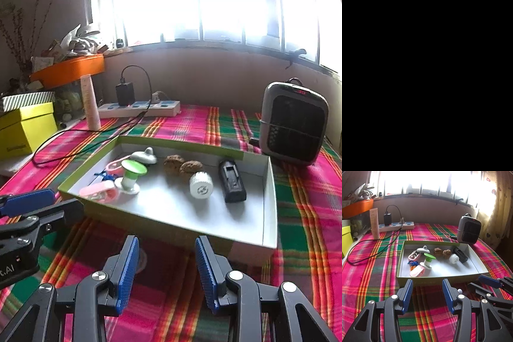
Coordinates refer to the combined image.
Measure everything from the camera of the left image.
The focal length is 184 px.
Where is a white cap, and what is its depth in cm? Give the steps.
Location: (201, 185)
Opposite edges: (200, 171), (202, 199)
Span in pixels = sqrt((202 - 200)**2 + (199 - 171)**2) = 28 px
Real span ~ 3.2 cm
Depth = focal length * real span / span in pixels = 184 * 3.2 / 28 = 21.0 cm
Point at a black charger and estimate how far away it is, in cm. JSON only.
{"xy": [232, 181], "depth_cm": 20.7}
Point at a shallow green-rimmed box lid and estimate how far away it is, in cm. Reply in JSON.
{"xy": [271, 203], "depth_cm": 17.1}
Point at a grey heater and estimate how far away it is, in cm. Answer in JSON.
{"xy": [293, 122], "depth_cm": 21.7}
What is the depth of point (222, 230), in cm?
18.3
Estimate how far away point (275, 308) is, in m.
0.061
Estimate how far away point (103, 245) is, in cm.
18.0
